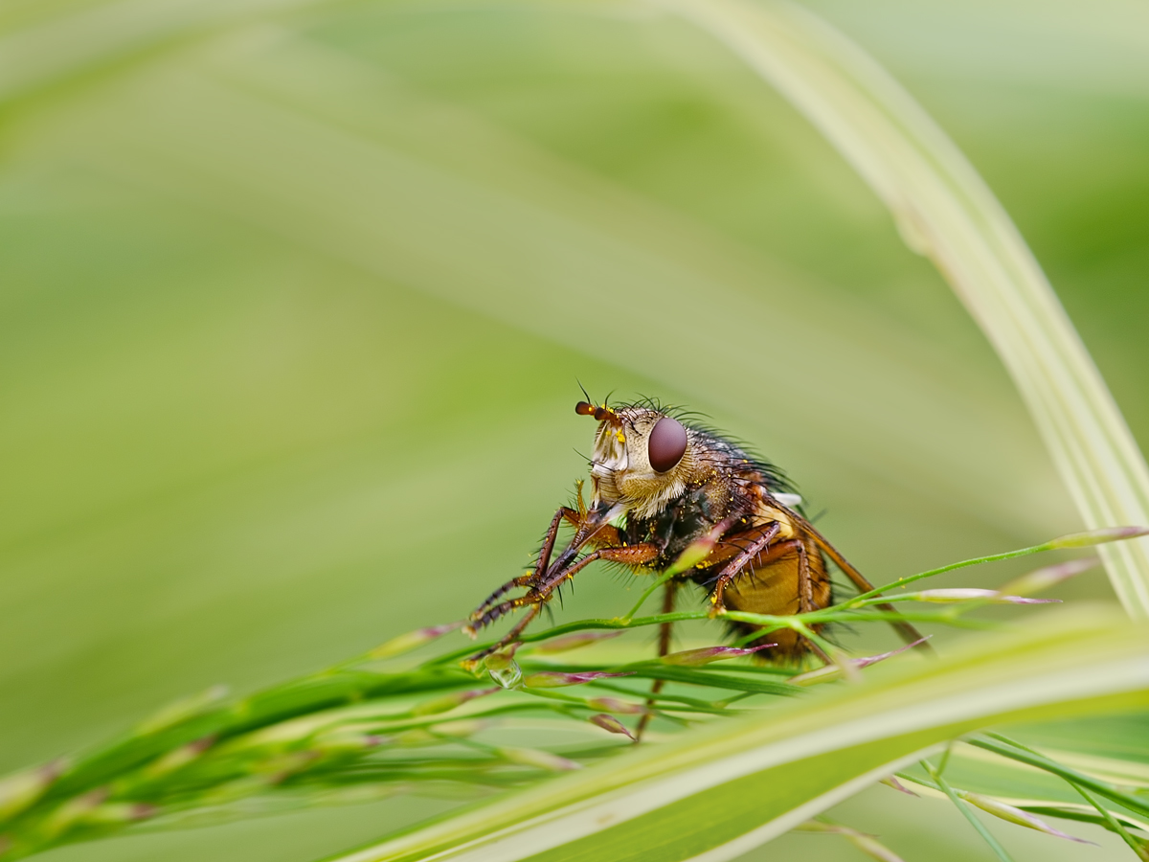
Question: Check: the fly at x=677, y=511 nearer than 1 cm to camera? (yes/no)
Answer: no

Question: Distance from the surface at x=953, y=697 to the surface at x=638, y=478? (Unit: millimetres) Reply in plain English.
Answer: The distance of the surface at x=638, y=478 from the surface at x=953, y=697 is about 14 mm.

